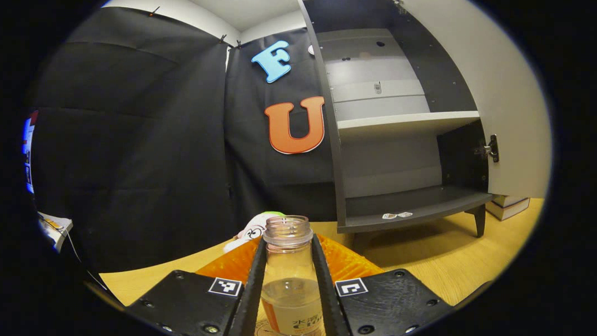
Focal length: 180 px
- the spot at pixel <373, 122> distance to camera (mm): 266
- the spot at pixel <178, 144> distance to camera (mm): 687
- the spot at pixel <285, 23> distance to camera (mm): 1237
